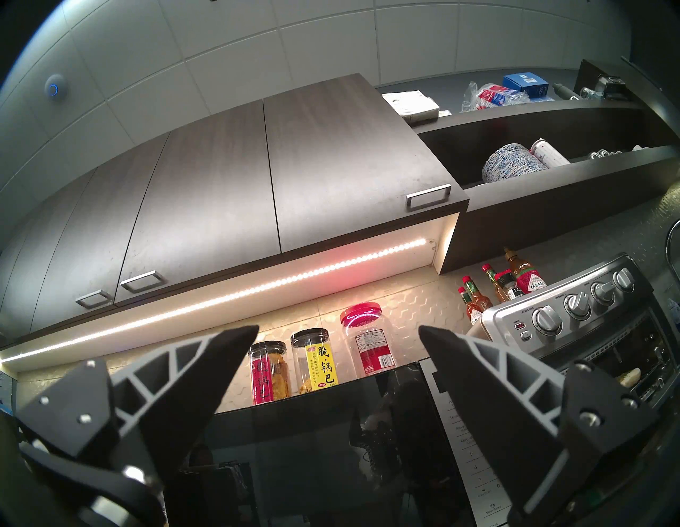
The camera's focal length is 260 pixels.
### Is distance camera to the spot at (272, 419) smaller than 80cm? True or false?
true

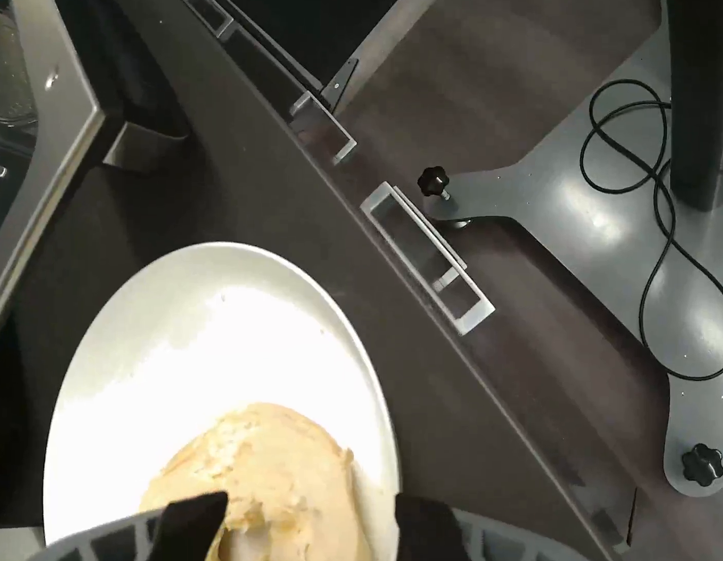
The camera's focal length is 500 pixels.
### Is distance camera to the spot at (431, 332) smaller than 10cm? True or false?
false

